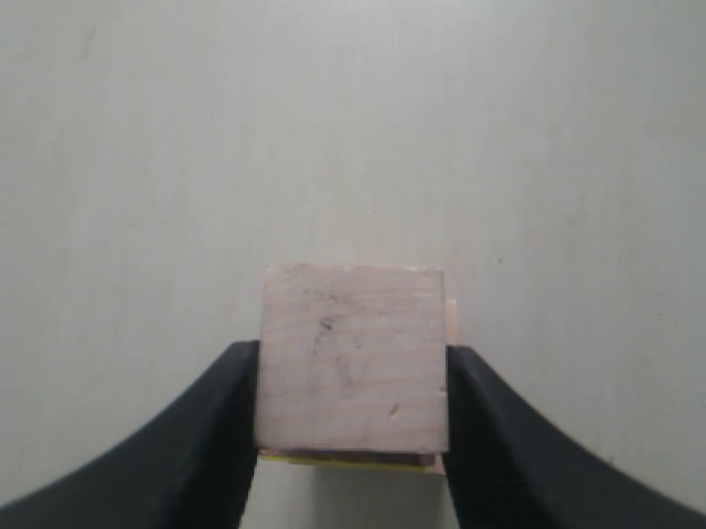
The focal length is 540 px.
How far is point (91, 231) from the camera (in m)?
0.392
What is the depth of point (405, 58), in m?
0.409
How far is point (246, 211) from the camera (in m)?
0.384
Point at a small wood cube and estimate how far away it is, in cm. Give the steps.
Location: (351, 371)
Edge pixels: (259, 356), (445, 361)
Apparent size = sqrt((445 - 259)**2 + (361 - 356)**2) = 186 px
True size ~ 3.8 cm
Depth = focal length * true size / apparent size = 540 * 3.8 / 186 = 11.0 cm
